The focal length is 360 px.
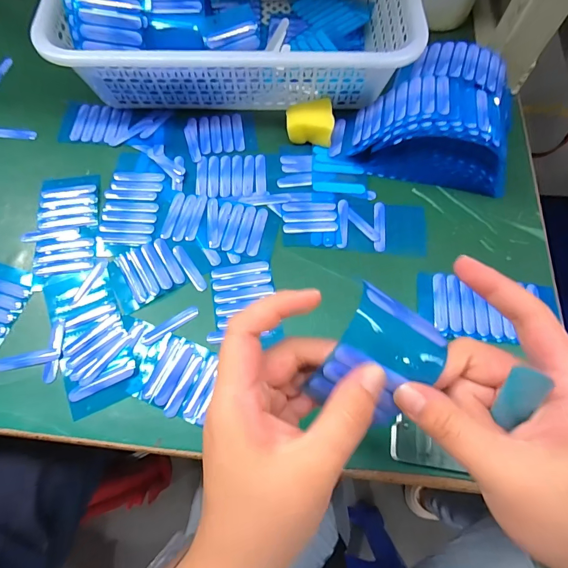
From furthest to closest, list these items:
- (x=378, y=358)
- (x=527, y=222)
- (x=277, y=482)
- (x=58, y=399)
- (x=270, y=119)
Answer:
(x=270, y=119) → (x=527, y=222) → (x=58, y=399) → (x=378, y=358) → (x=277, y=482)

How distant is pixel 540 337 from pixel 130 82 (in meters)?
0.391

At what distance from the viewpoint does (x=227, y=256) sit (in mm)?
330

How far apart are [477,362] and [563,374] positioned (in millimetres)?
36

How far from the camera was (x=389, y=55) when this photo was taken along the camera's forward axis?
335mm

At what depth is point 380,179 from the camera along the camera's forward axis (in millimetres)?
365

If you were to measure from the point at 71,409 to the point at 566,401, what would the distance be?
0.311 m

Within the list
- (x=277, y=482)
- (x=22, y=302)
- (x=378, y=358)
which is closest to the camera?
(x=277, y=482)

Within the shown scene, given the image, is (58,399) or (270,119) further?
(270,119)

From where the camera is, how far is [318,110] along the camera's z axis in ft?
1.216

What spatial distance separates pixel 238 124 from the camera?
0.393 m

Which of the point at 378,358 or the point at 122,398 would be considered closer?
the point at 378,358

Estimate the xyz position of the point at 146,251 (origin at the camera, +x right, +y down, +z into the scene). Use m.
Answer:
(-0.125, -0.029, 0.330)

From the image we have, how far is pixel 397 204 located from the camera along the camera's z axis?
0.352 metres

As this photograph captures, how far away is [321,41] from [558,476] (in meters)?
0.461

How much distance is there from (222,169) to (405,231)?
0.192m

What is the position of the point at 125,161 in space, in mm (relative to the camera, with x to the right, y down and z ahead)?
(-162, -125, 370)

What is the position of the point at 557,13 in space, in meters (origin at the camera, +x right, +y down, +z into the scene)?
(0.255, -0.252, 0.337)

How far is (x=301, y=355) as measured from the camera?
188 millimetres

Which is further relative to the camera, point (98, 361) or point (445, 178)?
point (445, 178)

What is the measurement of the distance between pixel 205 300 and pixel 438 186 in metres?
0.253

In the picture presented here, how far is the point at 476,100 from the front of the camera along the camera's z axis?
0.318 m

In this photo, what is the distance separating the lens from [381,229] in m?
0.342
